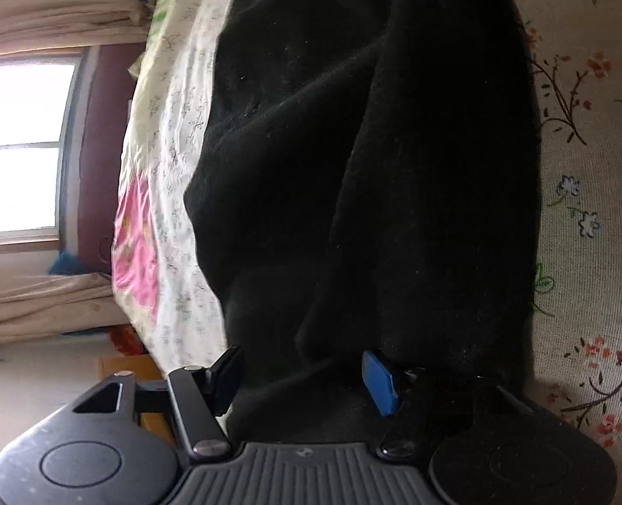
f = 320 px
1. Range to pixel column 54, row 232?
Looks like 165.4 cm.
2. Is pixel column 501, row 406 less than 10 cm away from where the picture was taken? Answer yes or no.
Yes
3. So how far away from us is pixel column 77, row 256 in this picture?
167.3 cm from the camera.
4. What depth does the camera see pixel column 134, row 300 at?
Somewhere near 72.6 cm.
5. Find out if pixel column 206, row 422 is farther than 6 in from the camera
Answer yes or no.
No
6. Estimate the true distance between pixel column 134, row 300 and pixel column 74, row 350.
The distance is about 156.6 cm.
